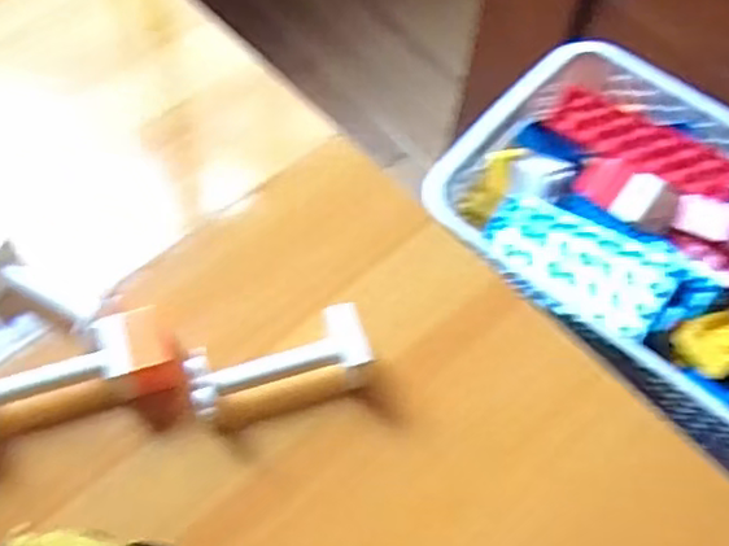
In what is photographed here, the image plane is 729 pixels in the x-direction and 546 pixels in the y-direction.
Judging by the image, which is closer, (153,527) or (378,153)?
(153,527)

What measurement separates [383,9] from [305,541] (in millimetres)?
1055

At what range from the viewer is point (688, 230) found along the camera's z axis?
560 millimetres

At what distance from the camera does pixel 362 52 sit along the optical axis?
4.176 feet

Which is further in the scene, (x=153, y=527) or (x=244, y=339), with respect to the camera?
(x=244, y=339)

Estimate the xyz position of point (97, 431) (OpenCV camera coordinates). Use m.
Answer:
(-0.131, 0.078, 0.393)

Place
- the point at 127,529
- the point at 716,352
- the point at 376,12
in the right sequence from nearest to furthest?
1. the point at 127,529
2. the point at 716,352
3. the point at 376,12

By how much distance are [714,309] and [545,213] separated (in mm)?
121

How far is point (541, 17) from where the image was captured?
852 mm

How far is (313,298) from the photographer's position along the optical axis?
44.4 cm

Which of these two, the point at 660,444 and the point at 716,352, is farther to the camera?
the point at 716,352

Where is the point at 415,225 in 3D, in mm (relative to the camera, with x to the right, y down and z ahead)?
(28, -28, 465)

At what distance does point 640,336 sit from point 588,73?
0.731 ft

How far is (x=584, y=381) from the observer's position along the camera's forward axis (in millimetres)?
415

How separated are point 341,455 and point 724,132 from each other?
388 millimetres

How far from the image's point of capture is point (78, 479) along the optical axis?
383mm

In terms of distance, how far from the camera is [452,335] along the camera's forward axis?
0.427m

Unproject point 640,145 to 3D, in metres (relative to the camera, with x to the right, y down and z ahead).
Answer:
(0.189, -0.089, 0.583)

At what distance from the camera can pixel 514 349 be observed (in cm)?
42.4

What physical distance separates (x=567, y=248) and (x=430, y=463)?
222 mm

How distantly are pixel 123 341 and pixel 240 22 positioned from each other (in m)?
0.906

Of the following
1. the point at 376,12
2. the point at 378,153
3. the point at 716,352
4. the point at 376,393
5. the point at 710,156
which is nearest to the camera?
the point at 376,393

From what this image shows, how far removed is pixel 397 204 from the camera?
1.525 feet
